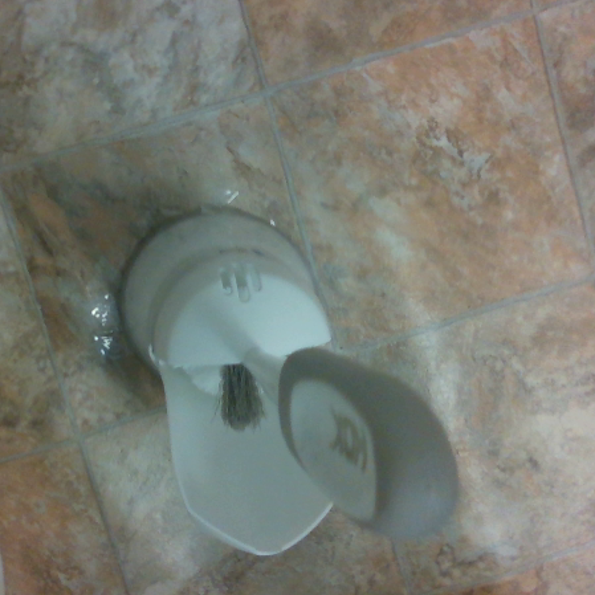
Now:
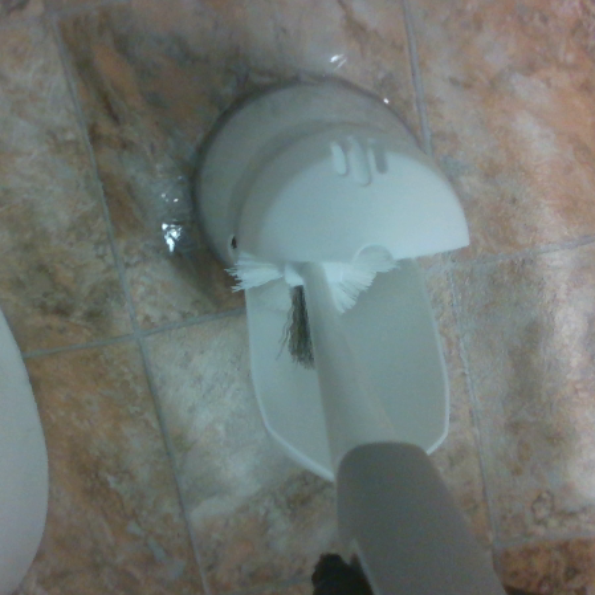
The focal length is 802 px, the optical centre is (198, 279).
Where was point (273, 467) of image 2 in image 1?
[208, 546]
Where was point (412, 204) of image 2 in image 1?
[285, 310]
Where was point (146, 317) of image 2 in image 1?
[84, 420]
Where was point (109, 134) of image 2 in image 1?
[44, 264]
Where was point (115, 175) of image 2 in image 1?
[52, 299]
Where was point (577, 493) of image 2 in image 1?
[472, 543]
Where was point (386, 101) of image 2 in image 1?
[272, 223]
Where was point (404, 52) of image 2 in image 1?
[283, 184]
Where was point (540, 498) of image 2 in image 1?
[442, 552]
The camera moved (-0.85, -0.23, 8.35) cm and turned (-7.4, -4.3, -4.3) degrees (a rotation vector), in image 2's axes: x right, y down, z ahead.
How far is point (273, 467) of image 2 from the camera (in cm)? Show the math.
In image 1: (208, 546)
Lens distortion: small
Without the rotation = (208, 546) rotated by (7.4, 4.3, 4.3) degrees = (251, 438)
Shift in y = 438 - 467 = -29 px
Pixels from centre = 438 - 279 = 159 px
Depth = (focal length * move down - pixels from centre * move ahead) / shift = (802 * (-0.23) - 159 * 8.35) / (-29) = (-184.46 - 1327.65) / (-29) = -1512.11 / (-29) = 52.1 cm
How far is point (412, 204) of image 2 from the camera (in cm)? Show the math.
In image 1: (285, 310)
Lens distortion: small
Without the rotation = (285, 310) rotated by (7.4, 4.3, 4.3) degrees = (348, 215)
Shift in x = 348 - 412 = -64 px
Pixels from centre = 348 - 198 = 150 px
Depth = (focal length * move right - pixels from centre * move ahead) / shift = (802 * (-0.85) - 150 * 8.35) / (-64) = (-681.7 - 1252.5) / (-64) = -1934.2 / (-64) = 30.2 cm
